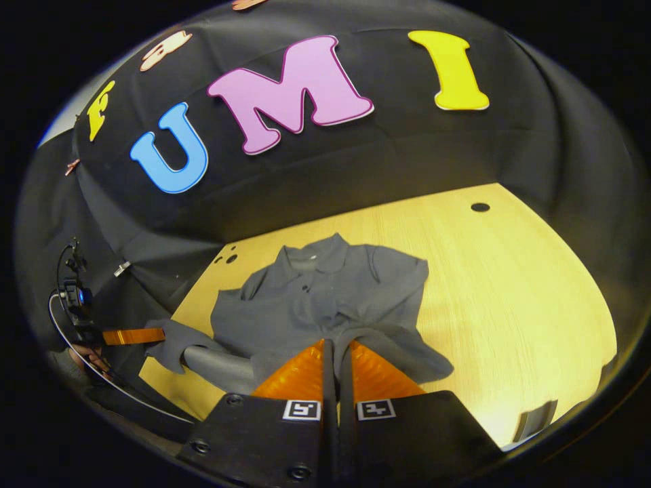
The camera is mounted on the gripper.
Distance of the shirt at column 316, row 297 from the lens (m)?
Maybe 0.421 m.

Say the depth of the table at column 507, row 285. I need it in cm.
27.3 cm from the camera.

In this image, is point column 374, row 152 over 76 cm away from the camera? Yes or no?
no

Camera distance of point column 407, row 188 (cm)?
Estimated at 57.9 cm.

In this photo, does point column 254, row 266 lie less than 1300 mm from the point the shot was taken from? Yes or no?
yes

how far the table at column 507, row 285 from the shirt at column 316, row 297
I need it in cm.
I get 36.8 cm.

